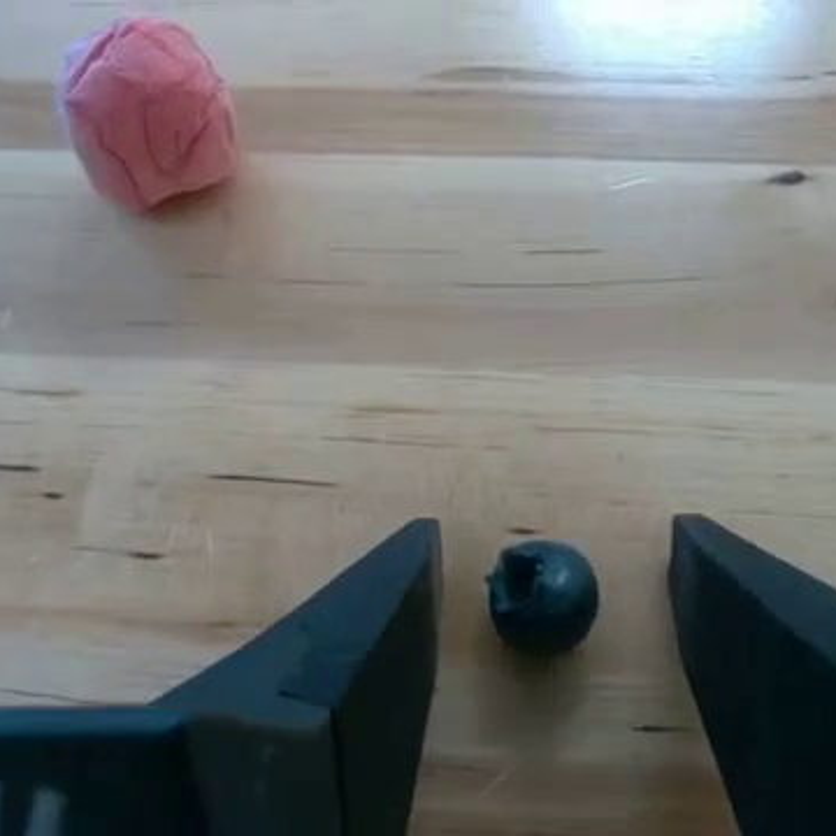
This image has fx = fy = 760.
**Question:** How wide is the tiny dark berry, so I know how far to open the claw, in cm?
**Answer:** 1.4

**Question:** What distance separates the tiny dark berry from the camera, in cm?
**Answer:** 9.7

